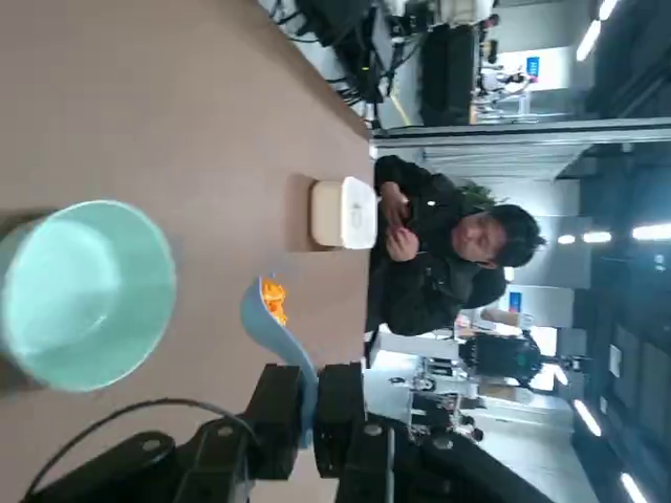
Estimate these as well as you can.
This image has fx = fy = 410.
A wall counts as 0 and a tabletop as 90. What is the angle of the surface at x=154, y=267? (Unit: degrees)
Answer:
Around 15 deg.
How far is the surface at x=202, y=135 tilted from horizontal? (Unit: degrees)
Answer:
Around 0 deg.
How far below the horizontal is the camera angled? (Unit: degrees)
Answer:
Around 20 deg.
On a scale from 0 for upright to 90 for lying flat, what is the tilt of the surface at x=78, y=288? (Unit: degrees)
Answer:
Around 90 deg.
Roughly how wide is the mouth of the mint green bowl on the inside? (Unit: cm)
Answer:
Around 11.3 cm.
